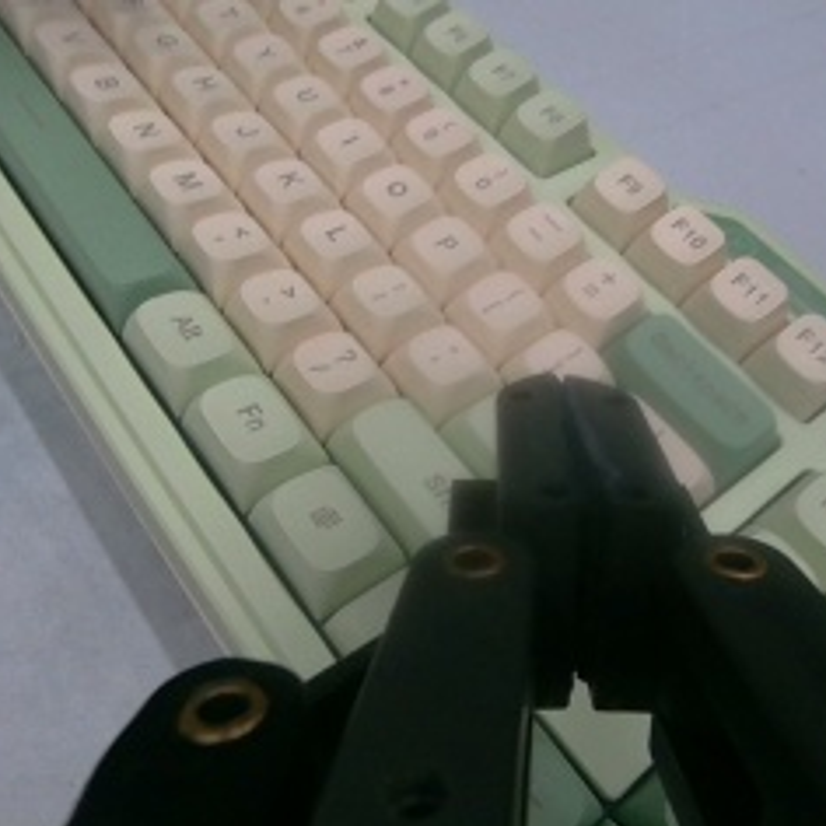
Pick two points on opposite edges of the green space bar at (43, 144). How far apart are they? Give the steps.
Physical size: about 1.8 cm
Edge pixels: (6, 171), (75, 123)
Size in the image = sqrt((75 - 6)^2 + (171 - 123)^2) = 84 px
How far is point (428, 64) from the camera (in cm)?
20.0
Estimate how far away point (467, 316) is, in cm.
15.7
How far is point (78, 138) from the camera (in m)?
0.164
